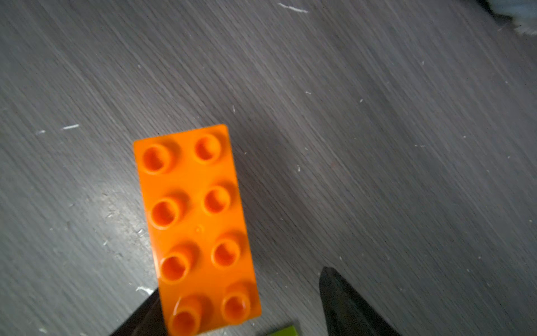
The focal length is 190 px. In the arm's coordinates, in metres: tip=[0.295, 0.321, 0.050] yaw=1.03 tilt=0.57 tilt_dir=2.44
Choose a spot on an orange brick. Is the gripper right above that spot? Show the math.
Orange brick: pixel (196, 225)
Where the gripper would land: (257, 255)
Offset right in the image ≈ -0.025 m
Offset up in the image ≈ 0.030 m
Image right, in the arm's axes = (cos(yaw), sin(yaw)) = (cos(1.03), sin(1.03)) = (0.515, 0.857)
Image up, in the arm's axes = (-sin(yaw), cos(yaw)) = (-0.857, 0.515)
Move = offset right · image right + offset up · image up = -0.025 · (0.515, 0.857) + 0.030 · (-0.857, 0.515) = (-0.039, -0.006) m
Target = tip + move = (0.295, 0.321) + (-0.039, -0.006) = (0.256, 0.315) m
Distance to move = √((-0.039)² + (-0.006)²) = 0.039 m
Lined up (within 0.02 m)? 0.039 ≥ 0.02, so no
